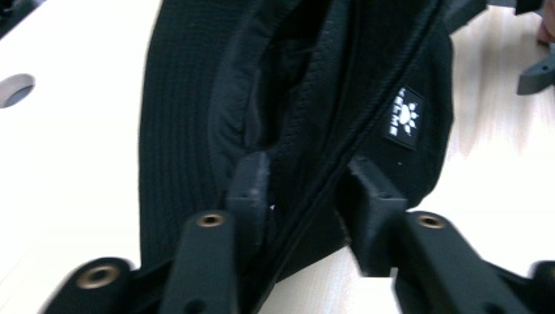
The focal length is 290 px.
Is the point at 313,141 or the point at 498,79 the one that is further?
the point at 498,79

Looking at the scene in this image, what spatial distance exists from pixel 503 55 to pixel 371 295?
0.26 meters

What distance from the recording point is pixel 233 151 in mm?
154

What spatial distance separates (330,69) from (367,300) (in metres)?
0.15

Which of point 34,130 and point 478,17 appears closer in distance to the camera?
point 34,130

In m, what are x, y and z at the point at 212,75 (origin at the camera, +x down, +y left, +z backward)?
(-0.047, 0.037, -0.164)

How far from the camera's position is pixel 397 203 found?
0.07 meters

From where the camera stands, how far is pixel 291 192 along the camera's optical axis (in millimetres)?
99

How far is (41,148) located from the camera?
25.9cm

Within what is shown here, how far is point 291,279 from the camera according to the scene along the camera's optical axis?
19.1 cm

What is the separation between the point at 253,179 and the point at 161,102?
0.10 meters

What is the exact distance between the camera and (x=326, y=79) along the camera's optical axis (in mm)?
96

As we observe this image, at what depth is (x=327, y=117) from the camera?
0.323 ft

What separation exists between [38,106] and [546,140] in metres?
0.46

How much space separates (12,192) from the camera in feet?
0.79

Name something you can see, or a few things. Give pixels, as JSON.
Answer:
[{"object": "small square label", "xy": [403, 119]}]

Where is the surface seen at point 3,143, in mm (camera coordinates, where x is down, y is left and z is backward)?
(-13, 259, -267)

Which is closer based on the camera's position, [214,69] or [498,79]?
[214,69]
